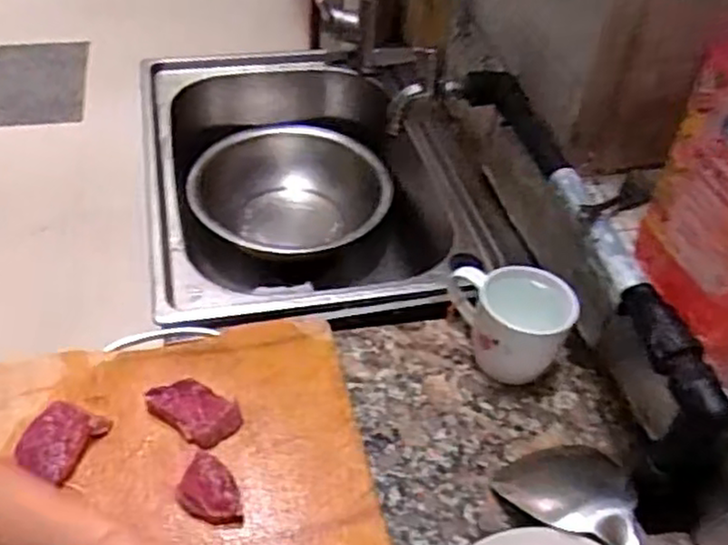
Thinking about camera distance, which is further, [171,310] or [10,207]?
[10,207]

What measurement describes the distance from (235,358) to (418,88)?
332mm

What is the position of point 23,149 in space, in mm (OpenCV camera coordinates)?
(-935, -336, 1946)

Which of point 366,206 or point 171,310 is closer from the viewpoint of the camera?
point 171,310

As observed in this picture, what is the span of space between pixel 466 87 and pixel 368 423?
1.179 ft

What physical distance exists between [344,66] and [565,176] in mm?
506

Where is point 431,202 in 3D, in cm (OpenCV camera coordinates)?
(10.3, -10.8, 110.9)

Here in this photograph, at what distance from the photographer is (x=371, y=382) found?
62.9 cm

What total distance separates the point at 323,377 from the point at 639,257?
0.278 meters

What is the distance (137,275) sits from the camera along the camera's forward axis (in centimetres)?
177.5

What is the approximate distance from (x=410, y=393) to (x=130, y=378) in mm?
237

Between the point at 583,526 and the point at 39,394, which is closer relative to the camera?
the point at 583,526

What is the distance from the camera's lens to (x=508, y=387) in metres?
0.631

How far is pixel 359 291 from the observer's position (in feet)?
2.328

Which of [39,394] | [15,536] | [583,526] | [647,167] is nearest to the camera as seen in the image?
[15,536]

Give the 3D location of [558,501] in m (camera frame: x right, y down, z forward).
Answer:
(0.146, 0.173, 0.539)

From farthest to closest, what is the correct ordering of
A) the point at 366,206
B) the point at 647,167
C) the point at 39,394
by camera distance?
the point at 366,206
the point at 647,167
the point at 39,394

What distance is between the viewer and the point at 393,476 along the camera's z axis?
1.863ft

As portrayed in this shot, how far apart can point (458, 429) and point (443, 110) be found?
0.472m

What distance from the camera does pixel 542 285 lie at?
623mm

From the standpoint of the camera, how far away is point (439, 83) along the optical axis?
0.733 metres

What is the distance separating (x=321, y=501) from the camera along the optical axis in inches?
20.73

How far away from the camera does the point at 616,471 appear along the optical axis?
55.6 centimetres
